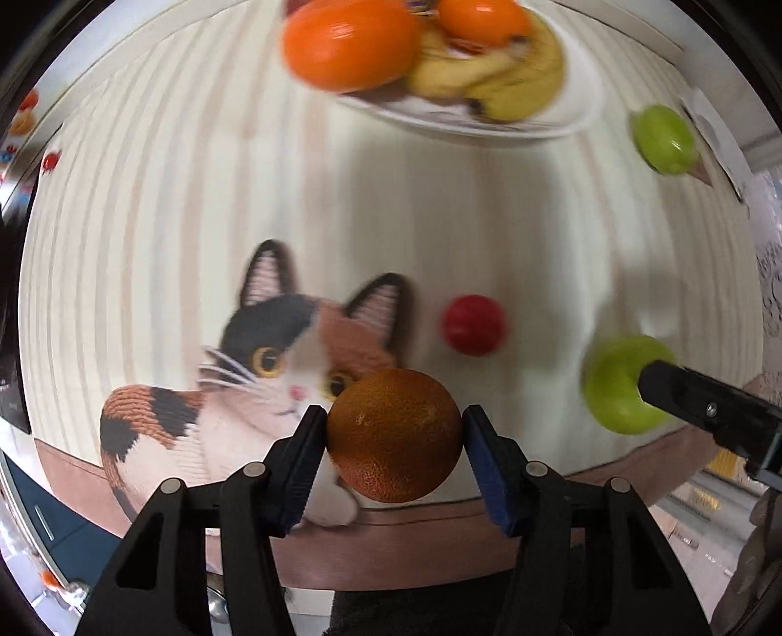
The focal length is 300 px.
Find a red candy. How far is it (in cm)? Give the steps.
Position in the image: (473, 328)
Edges: (442, 319), (507, 331)
Apparent size = √((507 − 442)² + (331 − 319)²) = 66 px
Actual size ≈ 3.0 cm
Depth = focal length × actual size ÷ apparent size = 300 × 3.0 ÷ 66 = 13.6 cm
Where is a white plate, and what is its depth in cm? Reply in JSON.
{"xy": [576, 106], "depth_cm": 11.9}
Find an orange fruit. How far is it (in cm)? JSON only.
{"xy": [395, 424], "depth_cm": 9.6}
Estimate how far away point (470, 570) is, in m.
0.148
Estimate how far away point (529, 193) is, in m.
0.145
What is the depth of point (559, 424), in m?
0.147
